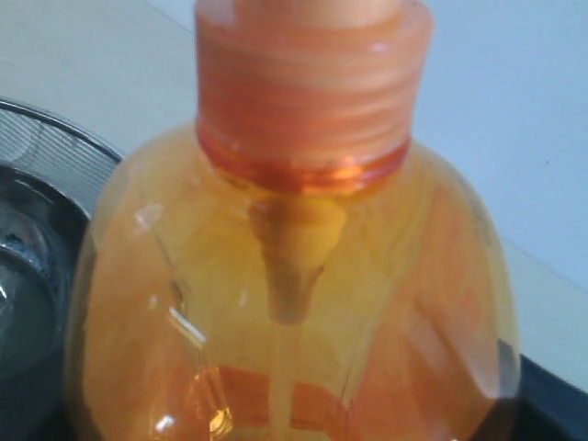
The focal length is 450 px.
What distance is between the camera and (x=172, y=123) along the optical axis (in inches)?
17.32

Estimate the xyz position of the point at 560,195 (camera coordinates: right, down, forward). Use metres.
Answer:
(0.278, -0.006, 0.475)

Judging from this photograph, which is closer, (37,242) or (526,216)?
(37,242)

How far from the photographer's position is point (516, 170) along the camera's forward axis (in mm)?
482

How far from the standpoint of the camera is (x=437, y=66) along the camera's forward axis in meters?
0.470

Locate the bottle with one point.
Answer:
(294, 322)

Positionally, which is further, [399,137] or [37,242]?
[399,137]

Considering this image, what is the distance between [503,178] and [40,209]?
1.436 ft

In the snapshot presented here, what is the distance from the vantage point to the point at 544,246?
19.85 inches

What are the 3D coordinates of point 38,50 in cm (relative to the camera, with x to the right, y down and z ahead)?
(-24.7, -14.5, 44.2)

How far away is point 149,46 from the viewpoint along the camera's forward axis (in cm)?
54.0

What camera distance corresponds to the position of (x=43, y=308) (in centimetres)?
25.8

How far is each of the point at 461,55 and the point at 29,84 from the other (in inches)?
15.96

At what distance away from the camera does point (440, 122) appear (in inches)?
19.47

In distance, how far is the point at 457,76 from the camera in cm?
46.7

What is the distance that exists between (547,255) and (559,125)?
14.8 cm

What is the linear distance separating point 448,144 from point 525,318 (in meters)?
0.193
